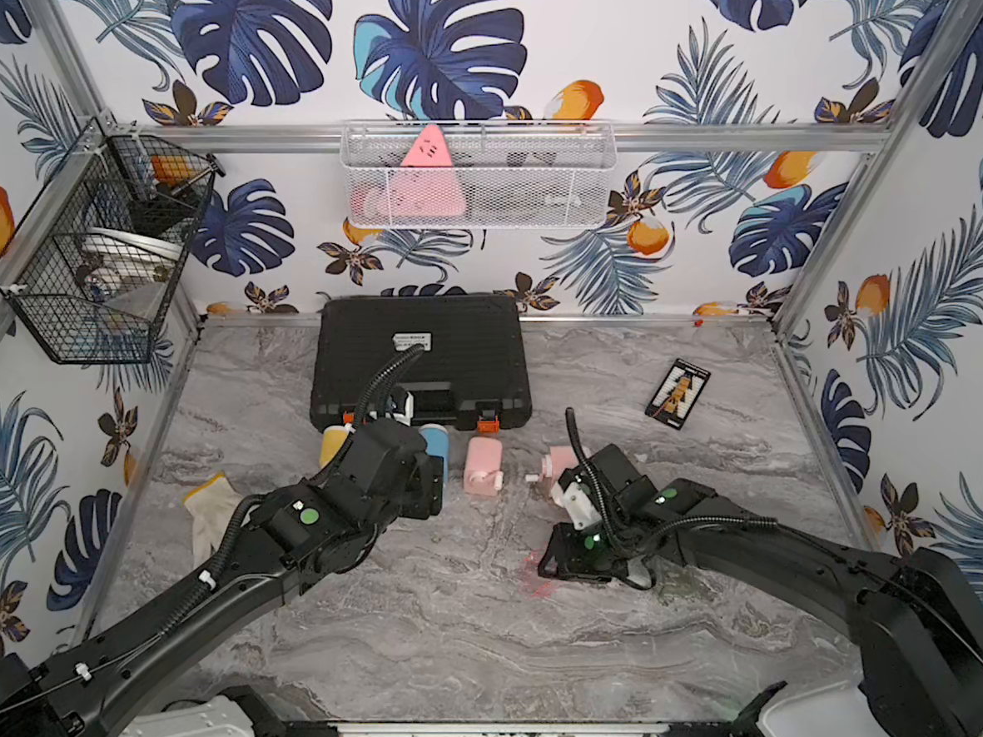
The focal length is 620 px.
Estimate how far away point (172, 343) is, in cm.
122.1
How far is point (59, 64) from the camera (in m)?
0.847
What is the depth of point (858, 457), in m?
1.053
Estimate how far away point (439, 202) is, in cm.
90.3
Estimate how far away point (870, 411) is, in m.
1.018
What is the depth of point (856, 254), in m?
1.092
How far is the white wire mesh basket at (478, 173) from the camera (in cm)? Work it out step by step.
True size ≈ 16.4 cm
Opposite edges: (478, 120), (478, 226)
Size in the image = 226 - 120 = 106 px
Distance from the camera = focal length · true size / size in the image = 620 · 16.4 / 106 = 95.9 cm
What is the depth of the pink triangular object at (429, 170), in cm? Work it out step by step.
True size ≈ 13.2 cm
Opposite edges: (429, 124), (429, 217)
Size in the image = 217 - 124 = 93 px
Distance from the camera = focal length · true size / size in the image = 620 · 13.2 / 93 = 88.0 cm
